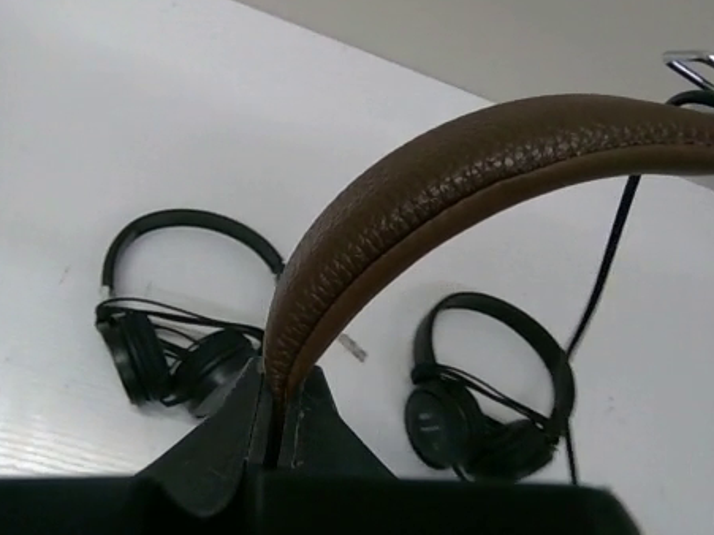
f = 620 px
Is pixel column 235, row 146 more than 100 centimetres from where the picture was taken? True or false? False
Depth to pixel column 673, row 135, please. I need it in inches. 4.3 inches
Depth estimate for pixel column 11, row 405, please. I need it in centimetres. 42.2 centimetres
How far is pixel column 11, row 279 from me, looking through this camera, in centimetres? 45.4 centimetres
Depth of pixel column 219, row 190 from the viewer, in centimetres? 54.0 centimetres
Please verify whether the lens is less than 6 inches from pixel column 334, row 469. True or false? True
